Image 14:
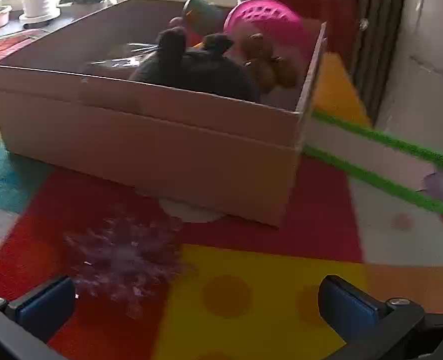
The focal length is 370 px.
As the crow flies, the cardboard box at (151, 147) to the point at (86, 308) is 8.8 centimetres.
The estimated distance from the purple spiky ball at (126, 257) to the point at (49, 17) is 270.9 centimetres.
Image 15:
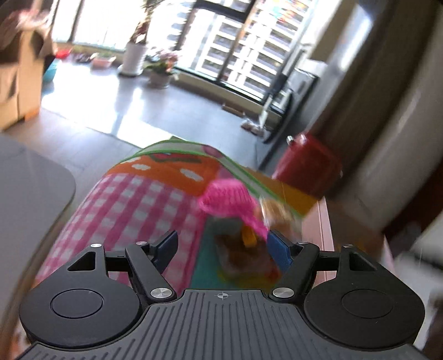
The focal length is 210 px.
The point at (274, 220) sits 26.0 centimetres from the camera.
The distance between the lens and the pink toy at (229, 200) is 24.8 centimetres.
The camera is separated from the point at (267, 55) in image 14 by 28.2 centimetres.
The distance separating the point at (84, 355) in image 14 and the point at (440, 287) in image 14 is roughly 17.8 centimetres.
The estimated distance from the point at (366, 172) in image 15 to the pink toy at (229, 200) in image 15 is 84.5 centimetres.
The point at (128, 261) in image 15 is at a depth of 8.5 centimetres.
